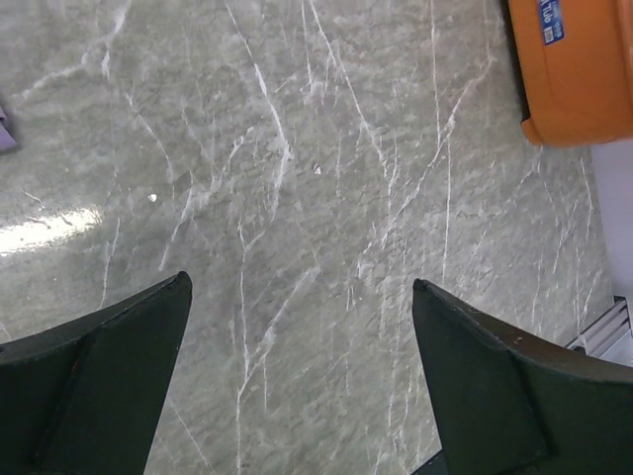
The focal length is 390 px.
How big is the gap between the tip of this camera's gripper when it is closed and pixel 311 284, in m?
0.28

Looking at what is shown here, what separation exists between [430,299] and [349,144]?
0.35 metres

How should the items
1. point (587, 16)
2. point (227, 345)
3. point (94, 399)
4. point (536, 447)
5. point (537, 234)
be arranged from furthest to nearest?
1. point (537, 234)
2. point (587, 16)
3. point (227, 345)
4. point (94, 399)
5. point (536, 447)

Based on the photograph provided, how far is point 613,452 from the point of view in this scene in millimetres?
53

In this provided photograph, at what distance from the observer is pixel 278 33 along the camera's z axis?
0.41 meters

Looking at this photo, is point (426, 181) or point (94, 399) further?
point (426, 181)

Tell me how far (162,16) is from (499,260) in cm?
54.5

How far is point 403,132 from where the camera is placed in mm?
497

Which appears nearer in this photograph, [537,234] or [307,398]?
[307,398]

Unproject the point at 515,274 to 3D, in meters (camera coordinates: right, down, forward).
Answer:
(0.322, 0.055, 0.617)

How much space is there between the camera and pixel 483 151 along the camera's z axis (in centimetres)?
57.6

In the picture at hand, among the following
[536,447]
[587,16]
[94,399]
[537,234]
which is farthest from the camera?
[537,234]

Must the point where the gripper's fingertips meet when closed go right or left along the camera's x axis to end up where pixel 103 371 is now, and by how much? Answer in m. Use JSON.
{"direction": "left", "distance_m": 0.044}

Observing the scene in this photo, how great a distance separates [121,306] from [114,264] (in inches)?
10.17

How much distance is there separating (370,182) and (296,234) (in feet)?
0.39

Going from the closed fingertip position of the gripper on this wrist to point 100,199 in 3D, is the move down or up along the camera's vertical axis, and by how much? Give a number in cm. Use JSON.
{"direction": "up", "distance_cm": 5.3}

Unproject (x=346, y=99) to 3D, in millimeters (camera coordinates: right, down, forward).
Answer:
(37, -165, 455)

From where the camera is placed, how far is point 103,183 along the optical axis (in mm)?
332

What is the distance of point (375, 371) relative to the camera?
0.48 meters

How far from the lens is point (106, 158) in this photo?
33.3cm

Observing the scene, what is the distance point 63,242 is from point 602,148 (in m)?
0.89

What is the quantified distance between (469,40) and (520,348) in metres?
0.60

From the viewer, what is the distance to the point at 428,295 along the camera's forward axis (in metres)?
0.13

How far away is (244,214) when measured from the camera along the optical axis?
394mm

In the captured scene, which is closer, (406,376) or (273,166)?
(273,166)

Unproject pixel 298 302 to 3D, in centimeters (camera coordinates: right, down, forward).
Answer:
(-1.8, 6.8, 42.5)

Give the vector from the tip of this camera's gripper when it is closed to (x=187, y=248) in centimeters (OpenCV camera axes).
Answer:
(-11.5, -0.9, 21.7)
